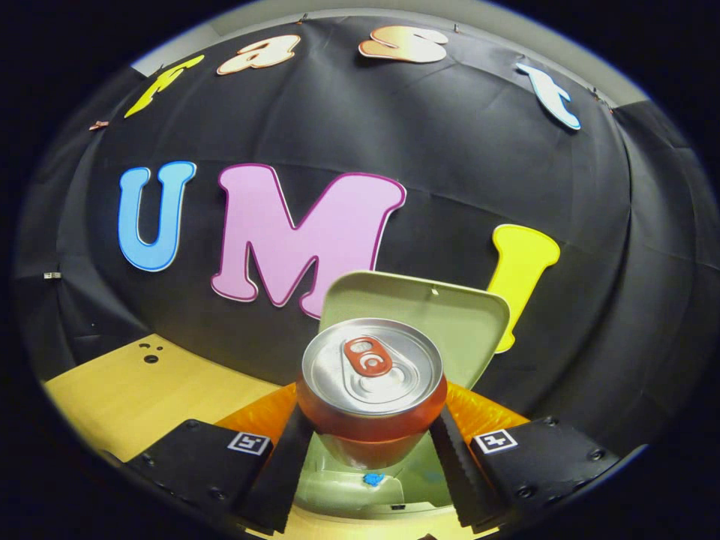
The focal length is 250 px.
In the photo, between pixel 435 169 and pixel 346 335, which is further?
pixel 435 169

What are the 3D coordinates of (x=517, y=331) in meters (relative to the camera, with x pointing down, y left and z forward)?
(0.144, -0.332, 0.415)

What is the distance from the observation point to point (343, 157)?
0.37m

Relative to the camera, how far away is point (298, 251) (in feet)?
1.38

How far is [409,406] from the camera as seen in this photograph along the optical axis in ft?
0.23

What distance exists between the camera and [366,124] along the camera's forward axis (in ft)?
1.16

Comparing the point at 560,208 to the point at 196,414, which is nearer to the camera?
the point at 560,208

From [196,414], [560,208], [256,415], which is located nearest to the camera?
[256,415]

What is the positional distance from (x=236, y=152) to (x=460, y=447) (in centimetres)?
54.4

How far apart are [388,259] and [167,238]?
0.50 m

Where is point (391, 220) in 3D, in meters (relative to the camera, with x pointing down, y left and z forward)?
(-0.092, -0.051, 0.386)

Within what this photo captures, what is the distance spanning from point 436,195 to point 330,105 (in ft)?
0.91

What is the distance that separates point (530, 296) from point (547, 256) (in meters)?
0.10

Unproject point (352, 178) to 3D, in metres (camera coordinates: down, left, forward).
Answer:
(-0.171, 0.014, 0.374)

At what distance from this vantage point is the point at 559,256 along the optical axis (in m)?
0.36

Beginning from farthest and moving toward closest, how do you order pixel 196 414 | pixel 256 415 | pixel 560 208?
pixel 196 414 > pixel 560 208 > pixel 256 415

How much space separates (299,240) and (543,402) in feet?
2.67

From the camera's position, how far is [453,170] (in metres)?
0.35

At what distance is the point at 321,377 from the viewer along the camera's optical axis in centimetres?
8.3

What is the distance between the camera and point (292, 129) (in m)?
0.36

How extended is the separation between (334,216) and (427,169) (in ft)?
0.59

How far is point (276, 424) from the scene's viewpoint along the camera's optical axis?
0.08 metres

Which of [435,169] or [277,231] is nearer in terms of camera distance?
[435,169]
